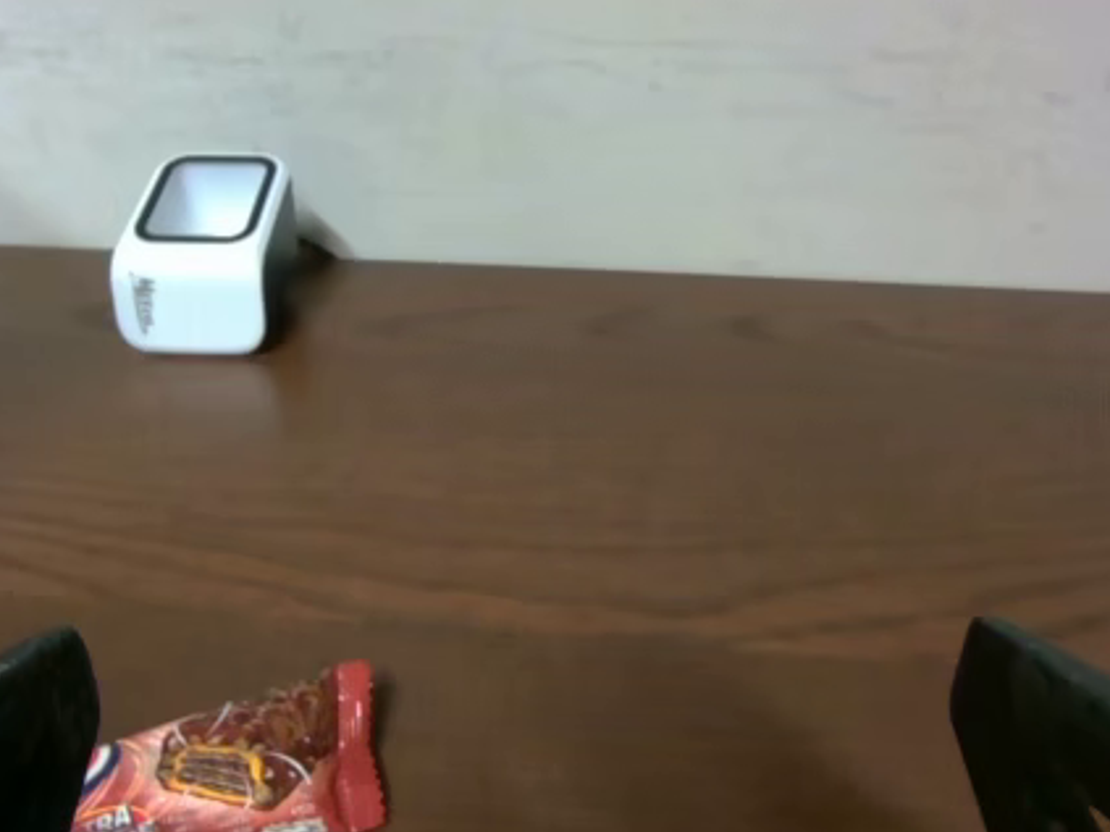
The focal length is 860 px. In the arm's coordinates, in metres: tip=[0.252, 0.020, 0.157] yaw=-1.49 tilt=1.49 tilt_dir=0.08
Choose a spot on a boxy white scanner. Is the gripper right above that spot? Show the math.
Boxy white scanner: at (203, 253)
Going straight down, the gripper lands: below the image
Error right in the image ~ -0.176 m
Error up in the image ~ 0.381 m
Image right, in the arm's axes = (cos(yaw), sin(yaw)) = (cos(-1.49), sin(-1.49)) = (0.081, -0.997)
Image up, in the arm's axes = (-sin(yaw), cos(yaw)) = (0.997, 0.081)
Move = error right * image right + error up * image up = -0.176 * (0.081, -0.997) + 0.381 * (0.997, 0.081) = (0.366, 0.206) m
Target = tip + move = (0.252, 0.020) + (0.366, 0.206) = (0.618, 0.226) m
Distance to move = sqrt(0.366**2 + 0.206**2) = 0.420 m
Lined up (within 0.02 m)? 0.420 >= 0.02, so no
